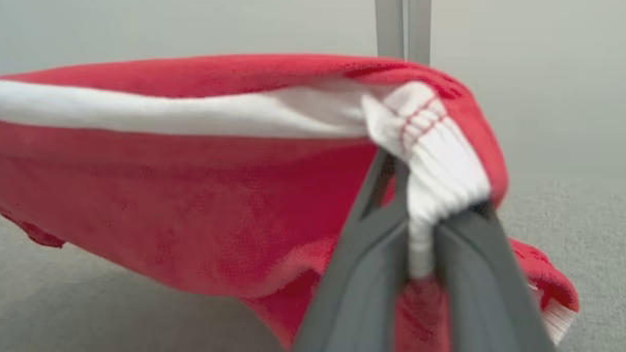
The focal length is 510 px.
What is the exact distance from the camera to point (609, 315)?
0.272m

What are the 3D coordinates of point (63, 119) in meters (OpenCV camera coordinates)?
(-0.064, -0.015, 0.143)

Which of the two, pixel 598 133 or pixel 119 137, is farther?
pixel 598 133

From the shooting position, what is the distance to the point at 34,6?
891 mm

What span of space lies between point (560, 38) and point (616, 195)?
29.5 cm

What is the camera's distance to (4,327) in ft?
1.060

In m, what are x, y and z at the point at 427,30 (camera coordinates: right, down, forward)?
(0.153, -0.194, 0.653)

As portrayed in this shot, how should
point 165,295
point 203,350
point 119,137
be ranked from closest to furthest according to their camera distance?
point 119,137
point 203,350
point 165,295

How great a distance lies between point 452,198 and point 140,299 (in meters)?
0.284

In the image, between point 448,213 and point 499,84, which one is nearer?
point 448,213

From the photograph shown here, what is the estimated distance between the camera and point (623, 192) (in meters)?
0.377

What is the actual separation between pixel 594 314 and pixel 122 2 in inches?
31.13

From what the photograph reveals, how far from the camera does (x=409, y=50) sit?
67.6 cm

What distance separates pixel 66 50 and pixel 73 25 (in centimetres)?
5.2

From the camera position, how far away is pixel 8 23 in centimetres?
93.1

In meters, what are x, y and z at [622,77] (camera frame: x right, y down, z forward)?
(0.390, -0.121, 0.580)

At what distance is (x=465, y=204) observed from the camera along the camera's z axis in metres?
0.078

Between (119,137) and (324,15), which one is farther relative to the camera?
(324,15)

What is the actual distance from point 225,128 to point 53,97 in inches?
2.07

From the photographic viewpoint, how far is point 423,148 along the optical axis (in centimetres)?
8.2

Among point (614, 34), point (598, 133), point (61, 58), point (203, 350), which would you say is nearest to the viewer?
point (203, 350)

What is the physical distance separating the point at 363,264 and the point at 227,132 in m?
0.061

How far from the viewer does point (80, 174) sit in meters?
0.173
